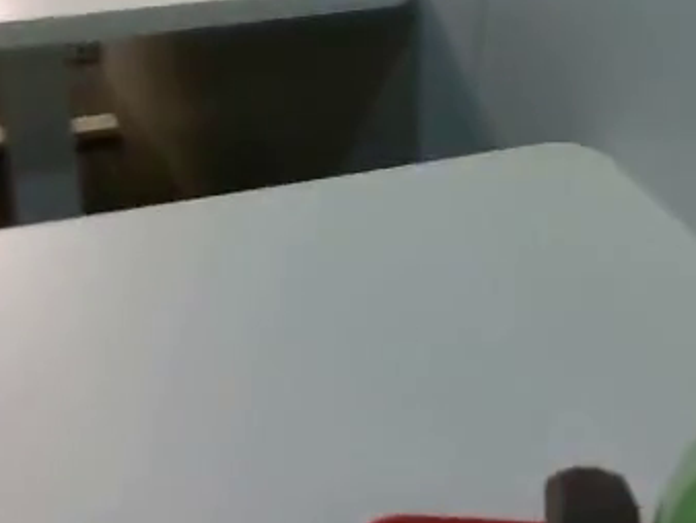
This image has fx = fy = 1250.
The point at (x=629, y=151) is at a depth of 860 millimeters.
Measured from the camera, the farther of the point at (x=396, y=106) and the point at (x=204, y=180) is the point at (x=204, y=180).
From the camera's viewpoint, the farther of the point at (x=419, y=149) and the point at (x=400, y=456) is the point at (x=419, y=149).
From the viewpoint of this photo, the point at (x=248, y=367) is 692 millimeters away.
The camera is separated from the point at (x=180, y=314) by 729 millimeters.
